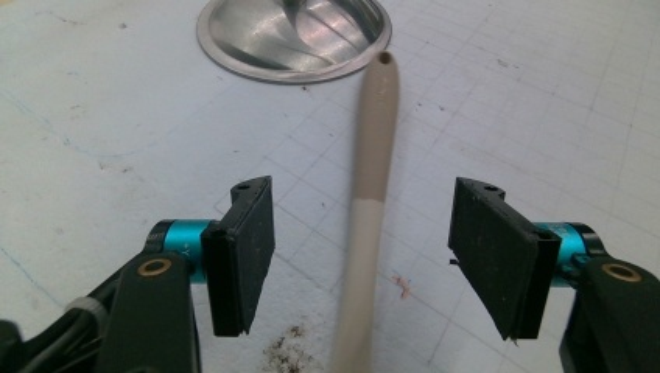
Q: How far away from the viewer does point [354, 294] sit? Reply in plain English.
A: Estimated at 5.7 inches.
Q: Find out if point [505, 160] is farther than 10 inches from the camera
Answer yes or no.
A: no
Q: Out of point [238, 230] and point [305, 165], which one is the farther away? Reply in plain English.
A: Point [305, 165], by depth.
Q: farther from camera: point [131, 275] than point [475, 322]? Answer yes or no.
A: no
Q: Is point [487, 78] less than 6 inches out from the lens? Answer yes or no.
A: no
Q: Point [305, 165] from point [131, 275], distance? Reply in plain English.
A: It comes to 5.1 inches.
